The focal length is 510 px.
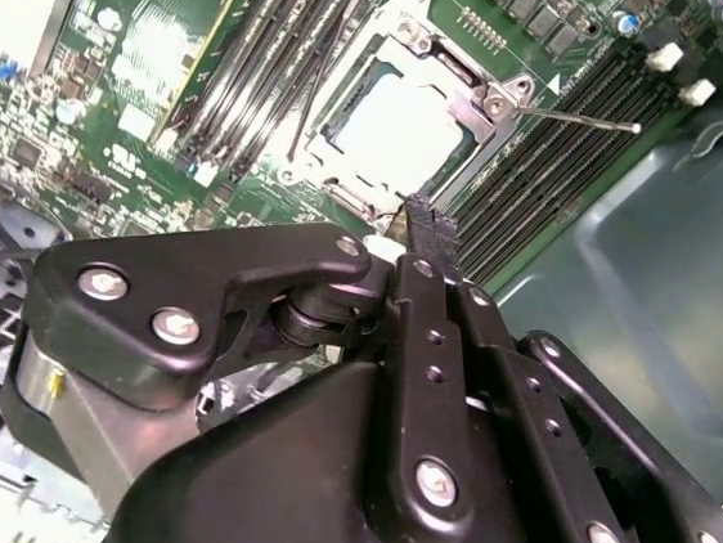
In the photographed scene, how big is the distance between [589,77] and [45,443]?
0.699ft

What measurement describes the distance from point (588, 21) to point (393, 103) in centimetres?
8.2

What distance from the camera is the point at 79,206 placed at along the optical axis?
25.2 centimetres

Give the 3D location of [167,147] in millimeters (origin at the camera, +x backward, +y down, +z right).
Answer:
(-212, -51, -80)

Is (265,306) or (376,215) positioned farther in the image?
(376,215)

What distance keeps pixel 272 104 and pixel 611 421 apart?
17.7 cm

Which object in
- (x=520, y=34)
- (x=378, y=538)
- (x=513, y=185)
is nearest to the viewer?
(x=378, y=538)

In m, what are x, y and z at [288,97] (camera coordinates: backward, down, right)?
(-0.214, -0.073, -0.030)

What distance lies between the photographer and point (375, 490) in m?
0.06

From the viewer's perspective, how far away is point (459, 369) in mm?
87

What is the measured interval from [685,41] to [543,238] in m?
0.10

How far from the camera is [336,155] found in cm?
22.2

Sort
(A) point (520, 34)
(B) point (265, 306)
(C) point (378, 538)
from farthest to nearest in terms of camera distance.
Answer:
(A) point (520, 34), (B) point (265, 306), (C) point (378, 538)

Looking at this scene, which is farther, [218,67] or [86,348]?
[218,67]

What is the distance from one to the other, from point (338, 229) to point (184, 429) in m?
0.06

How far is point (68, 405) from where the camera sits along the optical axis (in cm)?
7.1

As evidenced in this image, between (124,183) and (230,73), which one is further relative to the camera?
(124,183)

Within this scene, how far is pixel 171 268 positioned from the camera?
0.269ft

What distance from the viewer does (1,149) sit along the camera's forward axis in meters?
0.24

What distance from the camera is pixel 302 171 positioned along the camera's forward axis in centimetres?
23.0

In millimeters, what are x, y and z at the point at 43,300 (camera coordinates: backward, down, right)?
(-68, 4, -42)

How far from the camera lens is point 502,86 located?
0.21 m

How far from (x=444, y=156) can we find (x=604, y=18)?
0.262ft
